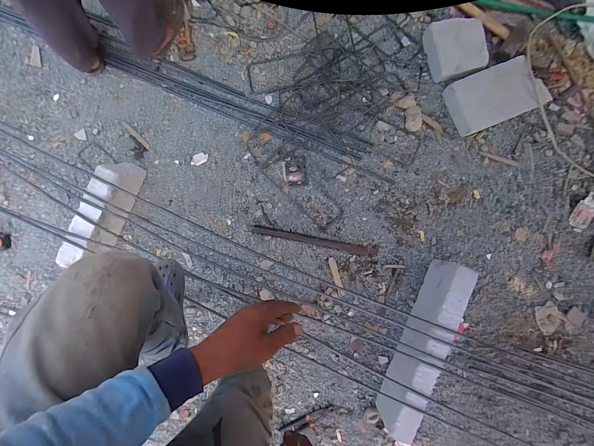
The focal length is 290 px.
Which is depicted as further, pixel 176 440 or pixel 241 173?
pixel 241 173

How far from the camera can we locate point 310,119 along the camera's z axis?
1.13m

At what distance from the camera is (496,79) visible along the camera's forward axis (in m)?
1.08

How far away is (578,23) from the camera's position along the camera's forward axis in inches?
46.75

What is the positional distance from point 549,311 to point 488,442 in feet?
1.78

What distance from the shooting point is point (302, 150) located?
3.700 ft

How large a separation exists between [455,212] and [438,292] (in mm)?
345

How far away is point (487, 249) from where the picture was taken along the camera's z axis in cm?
112.2

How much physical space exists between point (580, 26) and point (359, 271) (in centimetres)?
134.0

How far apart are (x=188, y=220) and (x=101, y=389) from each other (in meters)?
0.86

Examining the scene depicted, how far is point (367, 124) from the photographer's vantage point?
112.8 cm

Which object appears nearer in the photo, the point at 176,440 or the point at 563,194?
the point at 176,440

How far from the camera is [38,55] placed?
1102 mm

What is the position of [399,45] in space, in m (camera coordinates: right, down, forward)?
(0.406, -0.699, 1.156)

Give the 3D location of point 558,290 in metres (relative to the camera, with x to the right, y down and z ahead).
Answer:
(1.005, 0.259, 1.125)

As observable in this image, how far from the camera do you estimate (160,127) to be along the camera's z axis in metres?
1.11

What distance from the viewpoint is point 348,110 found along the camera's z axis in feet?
3.69

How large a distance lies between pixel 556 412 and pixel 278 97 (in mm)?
1596

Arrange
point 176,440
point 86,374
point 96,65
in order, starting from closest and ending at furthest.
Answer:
1. point 86,374
2. point 176,440
3. point 96,65

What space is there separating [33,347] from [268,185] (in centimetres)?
86.1

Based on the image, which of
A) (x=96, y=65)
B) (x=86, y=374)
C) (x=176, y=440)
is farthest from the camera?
(x=96, y=65)

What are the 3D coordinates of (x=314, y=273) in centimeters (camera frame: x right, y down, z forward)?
(6.5, 19.2, 110.9)

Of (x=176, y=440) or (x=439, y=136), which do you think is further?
(x=439, y=136)
